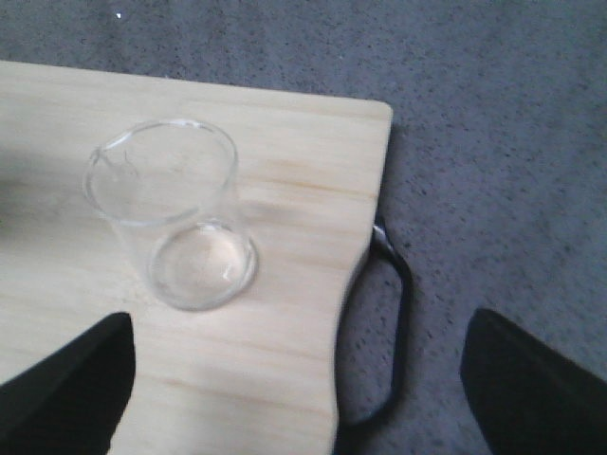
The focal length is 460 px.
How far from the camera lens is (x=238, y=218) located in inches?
8.39

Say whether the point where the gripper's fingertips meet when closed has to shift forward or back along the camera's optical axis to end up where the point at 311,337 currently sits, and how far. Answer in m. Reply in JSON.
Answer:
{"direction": "forward", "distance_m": 0.058}

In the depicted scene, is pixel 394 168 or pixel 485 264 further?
pixel 394 168

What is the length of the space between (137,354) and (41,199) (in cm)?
16.2

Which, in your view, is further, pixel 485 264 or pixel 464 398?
pixel 485 264

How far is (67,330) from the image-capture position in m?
0.181

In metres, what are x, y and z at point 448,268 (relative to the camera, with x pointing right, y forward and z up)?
(0.064, 0.213, -0.024)

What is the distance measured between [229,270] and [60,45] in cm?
26.3

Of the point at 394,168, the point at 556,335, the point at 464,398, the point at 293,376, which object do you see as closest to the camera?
the point at 464,398

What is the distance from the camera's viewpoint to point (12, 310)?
0.618 ft

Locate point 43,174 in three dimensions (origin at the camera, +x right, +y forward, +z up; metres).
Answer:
(-0.134, 0.238, 0.022)

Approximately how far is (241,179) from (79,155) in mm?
90

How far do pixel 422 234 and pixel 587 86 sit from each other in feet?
0.547

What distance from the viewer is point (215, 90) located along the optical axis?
27.7cm

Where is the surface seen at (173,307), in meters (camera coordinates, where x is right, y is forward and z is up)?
(-0.053, 0.186, -0.036)

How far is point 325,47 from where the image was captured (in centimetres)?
33.6

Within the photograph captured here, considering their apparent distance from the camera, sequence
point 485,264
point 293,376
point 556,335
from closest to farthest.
1. point 293,376
2. point 556,335
3. point 485,264

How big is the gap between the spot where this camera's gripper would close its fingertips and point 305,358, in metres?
0.057

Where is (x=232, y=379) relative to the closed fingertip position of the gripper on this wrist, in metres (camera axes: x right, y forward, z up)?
(-0.027, 0.049, -0.026)

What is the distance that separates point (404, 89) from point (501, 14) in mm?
125

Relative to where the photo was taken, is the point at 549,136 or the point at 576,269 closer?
the point at 576,269

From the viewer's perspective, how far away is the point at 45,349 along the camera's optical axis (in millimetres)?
177

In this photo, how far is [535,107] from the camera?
0.933 ft

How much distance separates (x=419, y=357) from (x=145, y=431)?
0.105 m

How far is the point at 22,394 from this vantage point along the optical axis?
7.7cm

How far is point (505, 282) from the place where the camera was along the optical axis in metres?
0.207

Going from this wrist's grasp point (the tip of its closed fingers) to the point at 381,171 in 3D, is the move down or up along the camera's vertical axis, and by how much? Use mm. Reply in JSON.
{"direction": "up", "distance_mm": 55}
